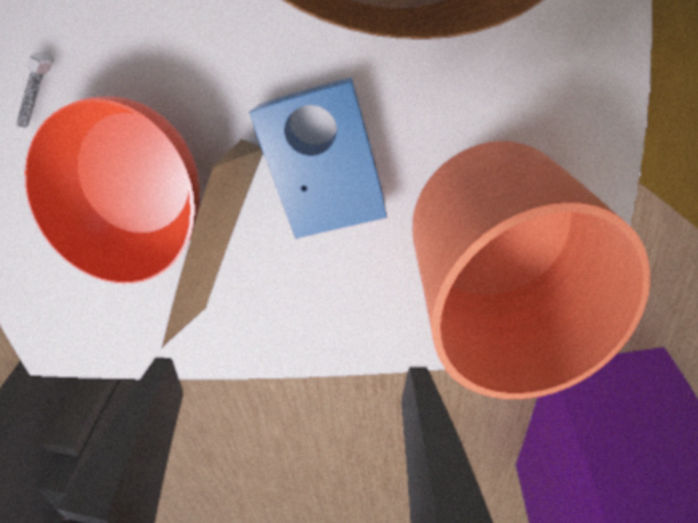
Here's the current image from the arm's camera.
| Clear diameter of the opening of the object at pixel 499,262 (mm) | 103 |
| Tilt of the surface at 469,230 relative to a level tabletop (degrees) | 90 |
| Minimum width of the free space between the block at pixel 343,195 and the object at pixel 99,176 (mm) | 36 |
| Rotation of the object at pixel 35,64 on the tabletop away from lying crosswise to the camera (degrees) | 55 |
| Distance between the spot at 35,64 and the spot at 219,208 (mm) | 150 |
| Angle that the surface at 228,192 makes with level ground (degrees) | 74 |
